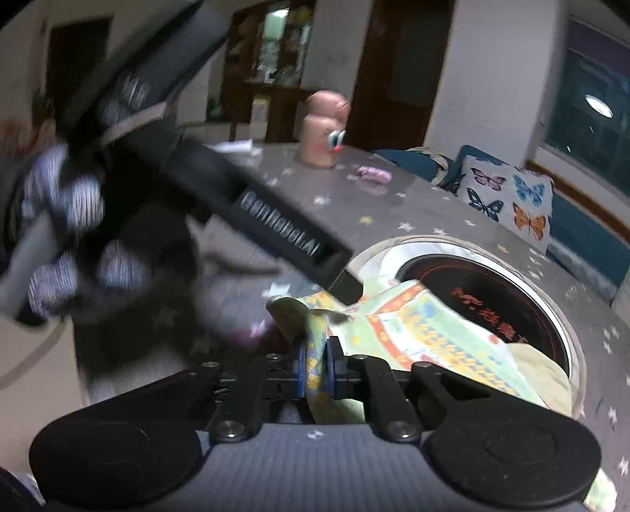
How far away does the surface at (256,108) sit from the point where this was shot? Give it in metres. 3.777 m
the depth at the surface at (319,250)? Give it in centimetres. 13.0 cm
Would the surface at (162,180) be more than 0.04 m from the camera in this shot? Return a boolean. true
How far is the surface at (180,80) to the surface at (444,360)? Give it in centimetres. 23.6 cm
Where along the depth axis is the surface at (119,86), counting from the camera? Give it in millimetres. 79 mm
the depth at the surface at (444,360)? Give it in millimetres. 197 mm
